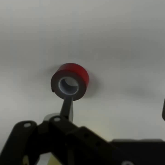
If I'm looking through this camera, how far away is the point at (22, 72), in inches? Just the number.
10.8
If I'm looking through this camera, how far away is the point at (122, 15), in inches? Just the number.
7.9
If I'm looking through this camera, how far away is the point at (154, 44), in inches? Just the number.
8.4
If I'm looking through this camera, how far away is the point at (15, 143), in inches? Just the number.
3.6
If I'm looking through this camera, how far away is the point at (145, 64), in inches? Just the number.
9.0
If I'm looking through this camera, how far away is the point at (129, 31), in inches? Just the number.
8.3
